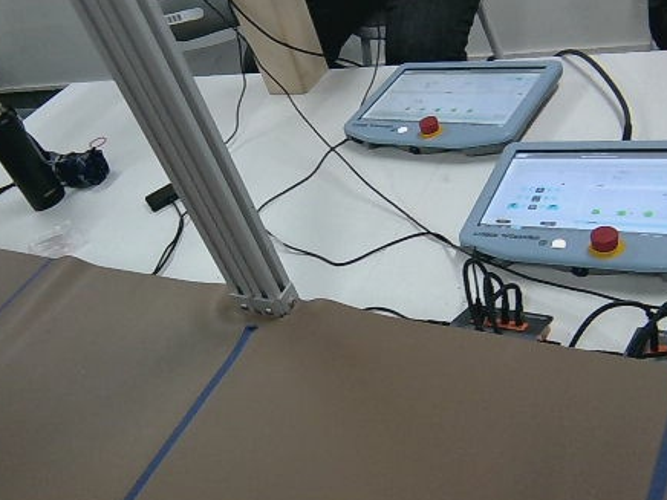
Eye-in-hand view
Input: How far apart are point column 185, row 468 and point column 632, row 60 in real space, point to point? (Unit: millimetres) No need to be exact.
Output: 907
Input: Estimate how far from the lens point column 173, row 230 is. (Unit: millimetres) No need to be exact.
Output: 1144
Input: Where along the depth axis is point column 311, row 436, counting from the camera? (Unit: millimetres) No need to be exact.
Output: 606
Input: Estimate the real-world distance between point column 173, row 230 and point column 311, row 436. (Unit: millimetres) No need to be exact.
Output: 621
Input: What's the z-distance of point column 632, row 60 from the camera? (Unit: millimetres) No need to be exact.
Output: 1105
